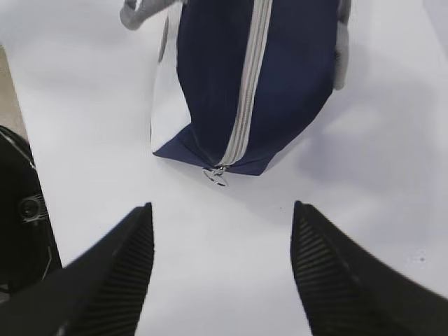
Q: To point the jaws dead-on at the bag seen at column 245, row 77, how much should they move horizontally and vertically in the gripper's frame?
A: Right: 0.7 inches / up: 1.0 inches.
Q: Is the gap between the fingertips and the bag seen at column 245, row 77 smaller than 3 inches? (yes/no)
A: No.
